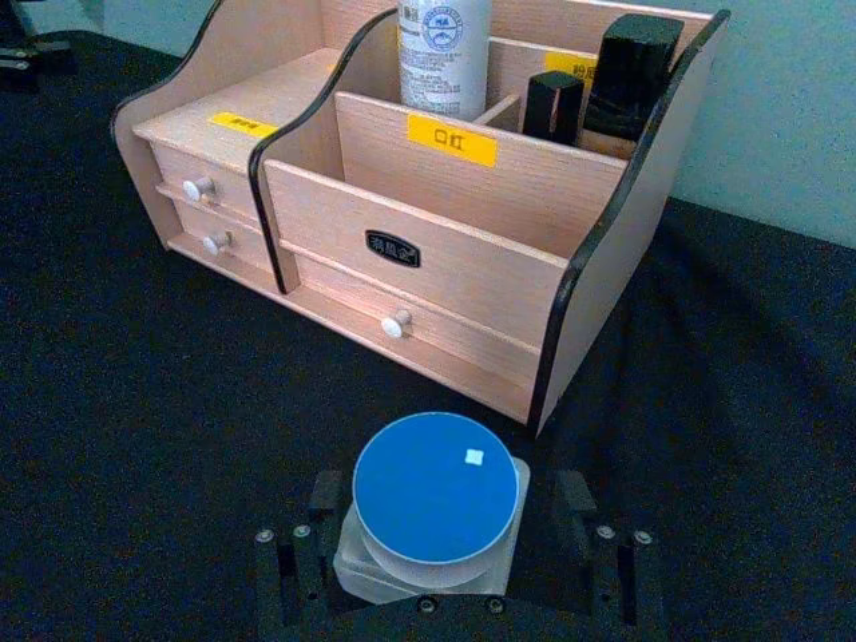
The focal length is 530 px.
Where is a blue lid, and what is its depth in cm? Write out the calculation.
Position in the image: (435, 475)
Endpoints: (353, 488), (516, 488)
Size in pixels = 516 - 353 = 163 px
Physical size ≈ 5.1 cm
Distance = focal length * physical size / size in pixels = 530 * 5.1 / 163 = 16.6 cm
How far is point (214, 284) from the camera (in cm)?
33.0
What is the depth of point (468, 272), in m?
0.222
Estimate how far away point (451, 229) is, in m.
0.213
